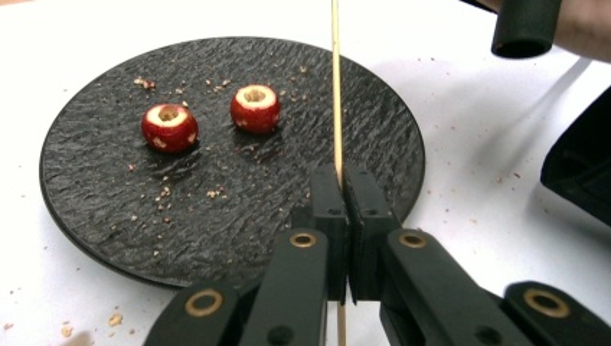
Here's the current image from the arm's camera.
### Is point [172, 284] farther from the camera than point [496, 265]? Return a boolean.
false

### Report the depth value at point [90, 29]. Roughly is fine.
28 cm from the camera.

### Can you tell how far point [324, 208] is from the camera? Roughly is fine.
Its depth is about 8 cm.

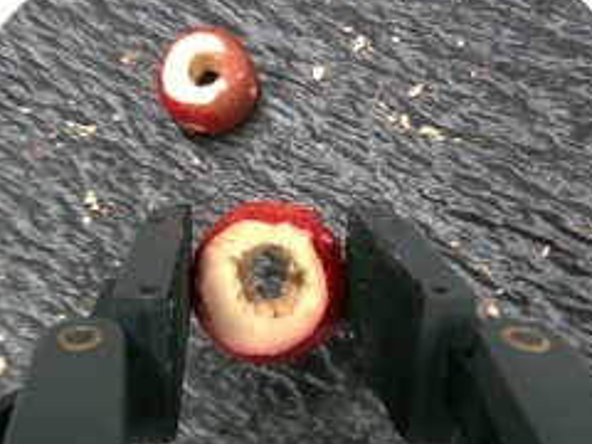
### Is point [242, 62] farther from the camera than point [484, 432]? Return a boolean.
true

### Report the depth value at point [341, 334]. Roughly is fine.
15 cm from the camera.

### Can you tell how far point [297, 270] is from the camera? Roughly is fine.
Its depth is about 10 cm.

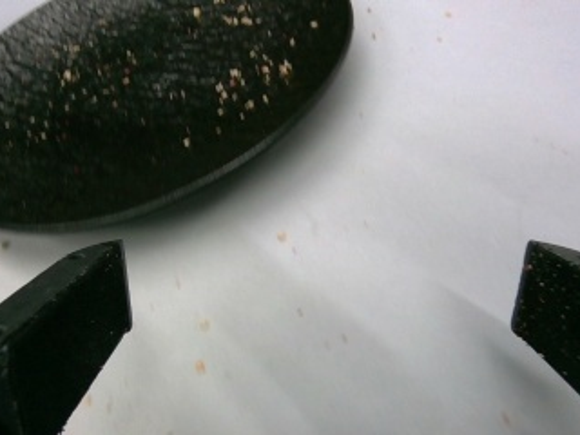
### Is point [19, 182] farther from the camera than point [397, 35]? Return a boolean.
false

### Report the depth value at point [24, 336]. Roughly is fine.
6 cm from the camera.

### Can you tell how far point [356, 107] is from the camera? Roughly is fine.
Its depth is about 17 cm.

